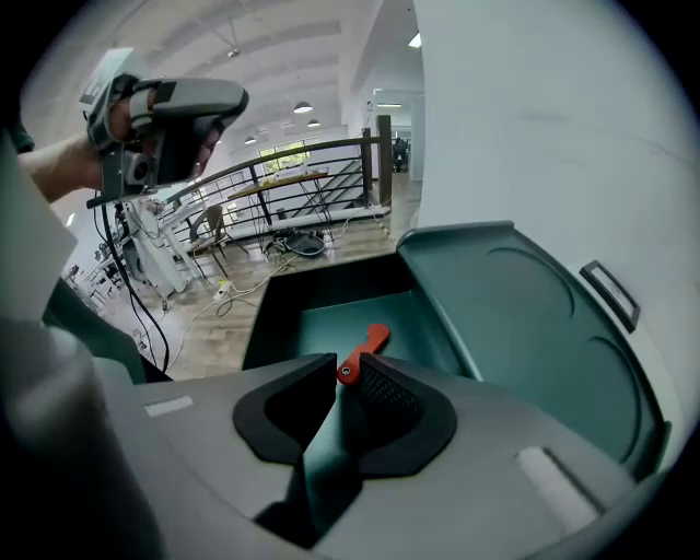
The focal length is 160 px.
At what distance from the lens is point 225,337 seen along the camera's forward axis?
3.651 ft

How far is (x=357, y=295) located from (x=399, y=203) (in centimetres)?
267.3

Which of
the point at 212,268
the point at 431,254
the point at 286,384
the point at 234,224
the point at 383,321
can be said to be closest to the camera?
the point at 286,384

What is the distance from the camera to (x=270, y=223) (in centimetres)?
215.5

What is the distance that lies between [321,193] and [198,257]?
209.2 centimetres

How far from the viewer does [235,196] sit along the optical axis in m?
1.423

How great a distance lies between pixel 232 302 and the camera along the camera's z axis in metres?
1.359

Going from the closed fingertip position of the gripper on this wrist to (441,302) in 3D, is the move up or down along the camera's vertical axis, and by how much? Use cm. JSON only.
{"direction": "up", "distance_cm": 3.6}

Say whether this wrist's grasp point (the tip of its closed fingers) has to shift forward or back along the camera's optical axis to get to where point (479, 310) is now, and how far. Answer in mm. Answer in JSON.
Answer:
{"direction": "back", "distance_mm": 25}

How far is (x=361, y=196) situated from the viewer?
2.285 m

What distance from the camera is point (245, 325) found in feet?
3.882

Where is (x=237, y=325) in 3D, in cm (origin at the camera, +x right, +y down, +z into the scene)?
(-93.9, 42.9, 118.8)

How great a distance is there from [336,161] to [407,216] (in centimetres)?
124.0

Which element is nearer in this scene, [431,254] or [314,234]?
[431,254]

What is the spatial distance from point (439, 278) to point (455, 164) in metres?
0.817

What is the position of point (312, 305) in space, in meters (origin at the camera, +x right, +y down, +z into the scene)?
(-0.038, 0.031, 0.159)

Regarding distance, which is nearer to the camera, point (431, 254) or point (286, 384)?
point (286, 384)

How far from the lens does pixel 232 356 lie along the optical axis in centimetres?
100.6

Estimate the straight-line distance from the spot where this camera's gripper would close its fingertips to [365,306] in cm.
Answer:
5.9

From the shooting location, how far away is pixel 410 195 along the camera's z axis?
2.726m

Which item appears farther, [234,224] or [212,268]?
[234,224]

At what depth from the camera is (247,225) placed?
2.204 metres

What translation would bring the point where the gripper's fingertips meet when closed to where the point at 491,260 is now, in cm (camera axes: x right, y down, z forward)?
(11.8, -6.3, 0.0)

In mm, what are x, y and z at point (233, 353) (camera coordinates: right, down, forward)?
(-881, 602, 1019)

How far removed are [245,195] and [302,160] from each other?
101.2 cm

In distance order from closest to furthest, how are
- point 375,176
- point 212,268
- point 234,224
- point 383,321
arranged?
point 383,321, point 212,268, point 234,224, point 375,176

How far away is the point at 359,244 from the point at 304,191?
115.9cm
